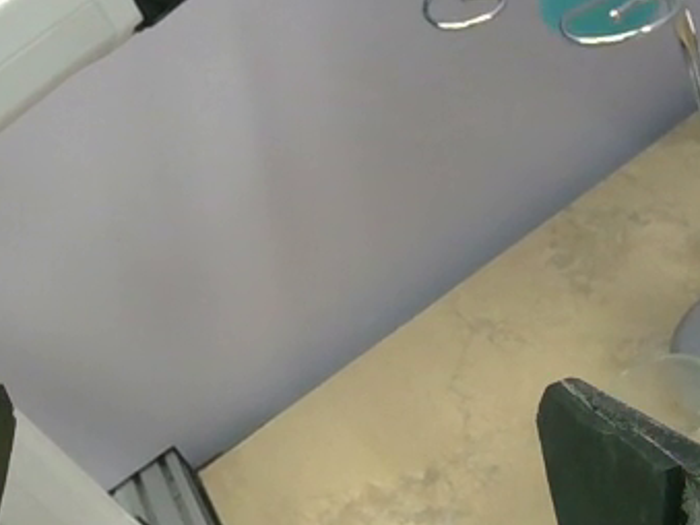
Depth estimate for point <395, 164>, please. Approx. 33.6 inches
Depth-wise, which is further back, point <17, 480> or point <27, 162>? Point <27, 162>
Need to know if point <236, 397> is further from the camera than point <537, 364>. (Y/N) Y
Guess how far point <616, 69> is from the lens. Approx. 36.1 inches
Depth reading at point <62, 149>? Approx. 28.5 inches
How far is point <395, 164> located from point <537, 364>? Approx. 9.2 inches
